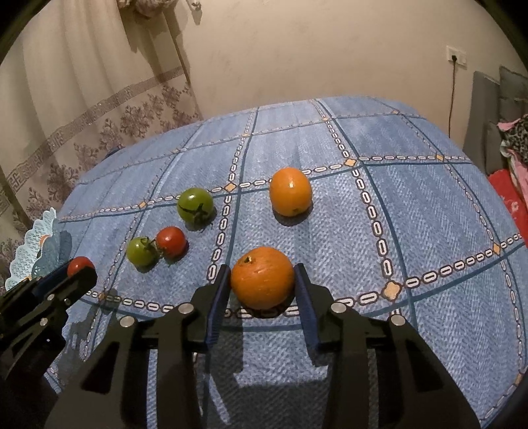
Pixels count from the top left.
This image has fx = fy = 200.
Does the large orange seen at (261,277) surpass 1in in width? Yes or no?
Yes

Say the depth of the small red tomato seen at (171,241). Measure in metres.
Approx. 0.153m

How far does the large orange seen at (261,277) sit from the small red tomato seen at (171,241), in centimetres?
Approx. 8.9cm

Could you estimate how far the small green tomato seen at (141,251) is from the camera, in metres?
Approx. 0.151m

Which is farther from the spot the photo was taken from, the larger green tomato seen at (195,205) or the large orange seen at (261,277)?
The larger green tomato

